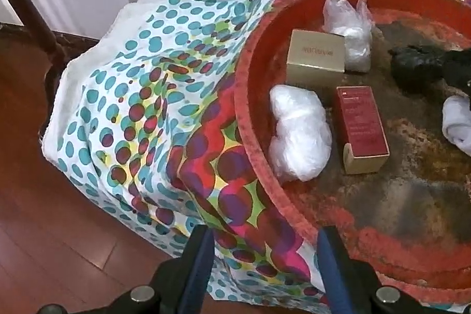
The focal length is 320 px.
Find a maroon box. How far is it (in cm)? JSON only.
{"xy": [363, 142], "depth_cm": 21.9}
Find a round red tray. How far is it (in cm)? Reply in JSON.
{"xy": [420, 219], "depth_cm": 21.8}
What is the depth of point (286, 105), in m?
0.223
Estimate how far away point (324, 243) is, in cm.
10.9
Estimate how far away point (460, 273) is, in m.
0.194
